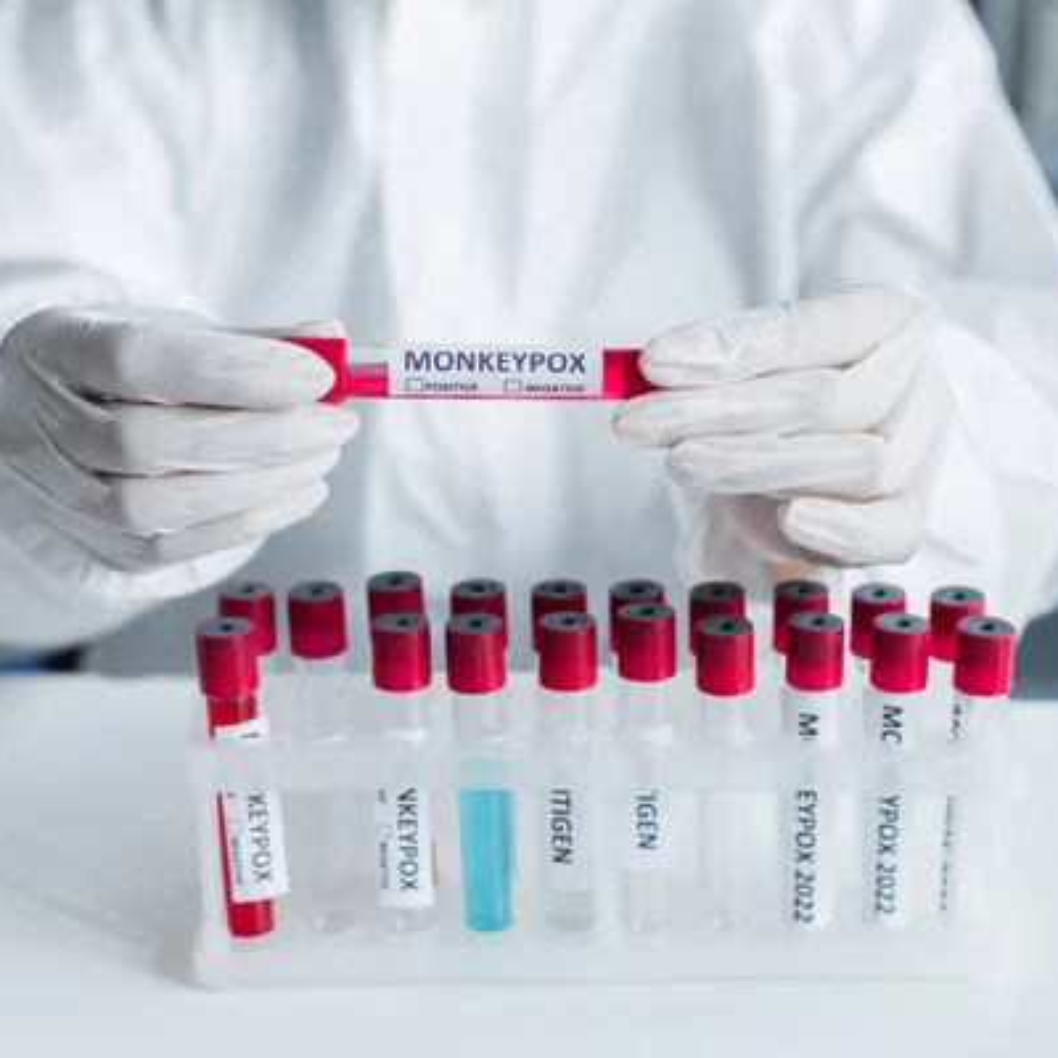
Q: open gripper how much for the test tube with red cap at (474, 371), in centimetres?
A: 1.4 centimetres.
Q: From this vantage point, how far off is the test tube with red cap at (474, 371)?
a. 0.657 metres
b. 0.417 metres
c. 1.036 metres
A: a
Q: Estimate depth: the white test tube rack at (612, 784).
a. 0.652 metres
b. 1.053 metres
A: a
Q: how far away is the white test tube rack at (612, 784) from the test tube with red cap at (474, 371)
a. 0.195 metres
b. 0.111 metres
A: b
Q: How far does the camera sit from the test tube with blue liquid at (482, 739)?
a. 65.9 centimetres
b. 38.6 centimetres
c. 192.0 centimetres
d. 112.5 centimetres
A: a
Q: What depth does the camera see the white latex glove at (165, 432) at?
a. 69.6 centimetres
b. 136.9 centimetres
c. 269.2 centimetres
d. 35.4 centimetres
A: a
